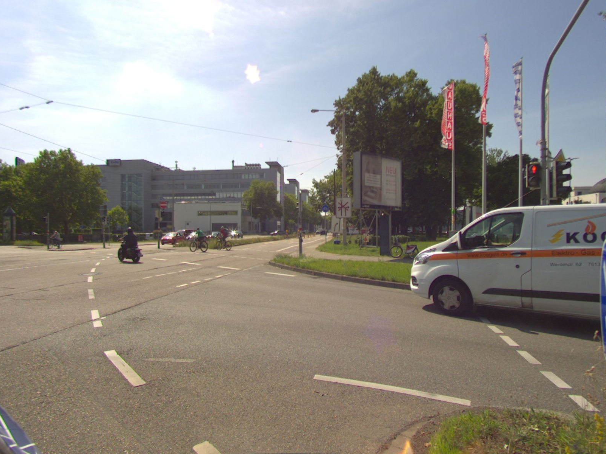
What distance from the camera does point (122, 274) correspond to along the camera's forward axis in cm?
1268

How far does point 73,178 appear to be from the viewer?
2510 inches

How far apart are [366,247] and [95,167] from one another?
195 feet

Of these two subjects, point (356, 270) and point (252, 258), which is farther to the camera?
point (252, 258)

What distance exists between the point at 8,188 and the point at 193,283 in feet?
206

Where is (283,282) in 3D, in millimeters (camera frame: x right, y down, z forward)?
(-557, 1553, 10936)

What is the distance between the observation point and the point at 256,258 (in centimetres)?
2137

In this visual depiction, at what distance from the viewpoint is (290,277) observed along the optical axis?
12188mm

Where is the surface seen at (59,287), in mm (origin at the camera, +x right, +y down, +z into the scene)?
(-6276, 1519, 9626)

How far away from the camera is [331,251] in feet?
80.2

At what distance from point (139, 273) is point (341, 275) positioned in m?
6.95

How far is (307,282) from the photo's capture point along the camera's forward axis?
1092 centimetres

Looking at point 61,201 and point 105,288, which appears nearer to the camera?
point 105,288

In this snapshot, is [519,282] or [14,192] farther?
[14,192]

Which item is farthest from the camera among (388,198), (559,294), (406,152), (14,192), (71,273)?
(14,192)

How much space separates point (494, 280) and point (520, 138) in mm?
21351

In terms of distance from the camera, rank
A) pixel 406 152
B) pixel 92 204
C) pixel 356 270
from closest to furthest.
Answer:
1. pixel 356 270
2. pixel 406 152
3. pixel 92 204

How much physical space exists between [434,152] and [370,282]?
35910 millimetres

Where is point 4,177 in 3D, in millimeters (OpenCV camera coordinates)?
(-47791, -7666, 59715)

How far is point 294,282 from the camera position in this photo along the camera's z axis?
35.9 ft

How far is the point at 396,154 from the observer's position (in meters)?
45.2

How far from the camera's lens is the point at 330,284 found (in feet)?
34.4

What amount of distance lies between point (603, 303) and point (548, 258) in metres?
0.87
